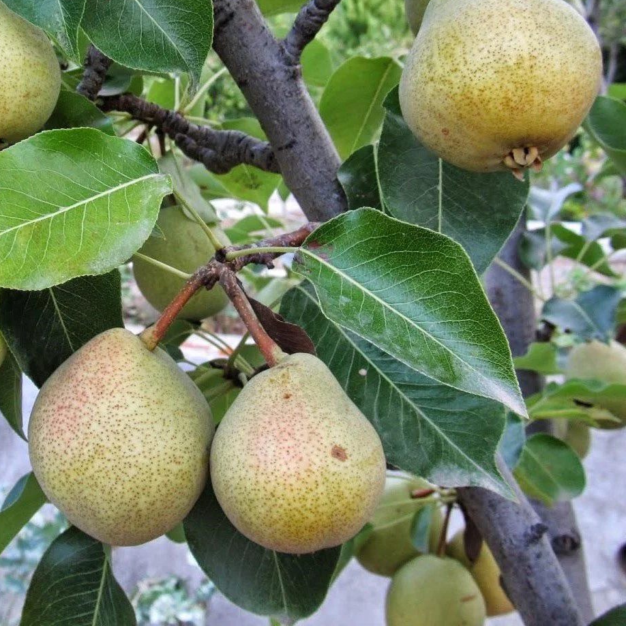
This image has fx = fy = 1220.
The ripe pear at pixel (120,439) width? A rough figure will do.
approx. 65 mm

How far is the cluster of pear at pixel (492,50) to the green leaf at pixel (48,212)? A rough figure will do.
approx. 165 mm

